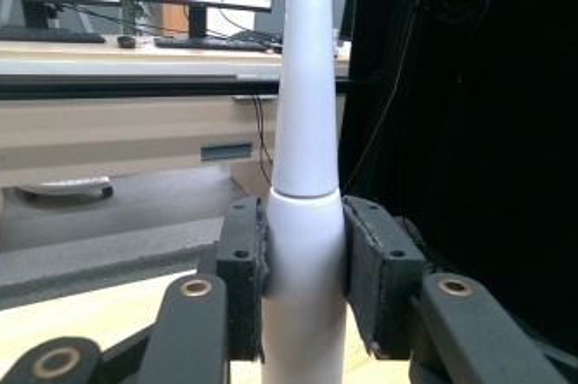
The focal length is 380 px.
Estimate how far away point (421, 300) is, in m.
0.071
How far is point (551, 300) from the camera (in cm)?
106.3
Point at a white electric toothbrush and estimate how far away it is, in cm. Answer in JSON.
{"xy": [303, 286], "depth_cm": 9.6}
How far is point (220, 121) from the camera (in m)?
1.411
